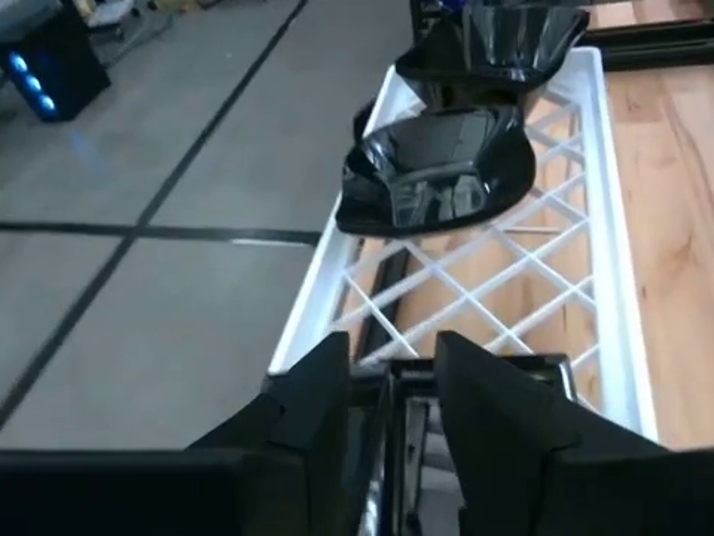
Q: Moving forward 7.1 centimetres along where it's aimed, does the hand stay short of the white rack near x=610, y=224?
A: yes
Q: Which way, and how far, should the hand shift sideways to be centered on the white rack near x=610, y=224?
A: right by 10.7 centimetres
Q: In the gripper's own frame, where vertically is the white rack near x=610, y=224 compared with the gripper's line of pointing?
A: up by 0.2 centimetres
